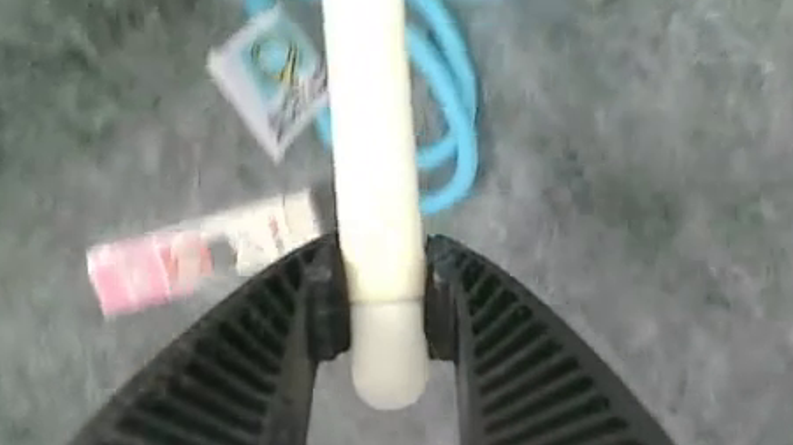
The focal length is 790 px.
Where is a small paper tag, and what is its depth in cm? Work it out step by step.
Position in the image: (271, 74)
Edges: (239, 31), (308, 124)
Apparent size = √((308 − 239)² + (124 − 31)²) = 116 px
Actual size ≈ 3.1 cm
Distance from the camera = focal length × actual size ÷ apparent size = 790 × 3.1 ÷ 116 = 21.1 cm
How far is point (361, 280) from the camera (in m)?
0.128
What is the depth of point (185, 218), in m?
0.216
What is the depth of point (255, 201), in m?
0.218
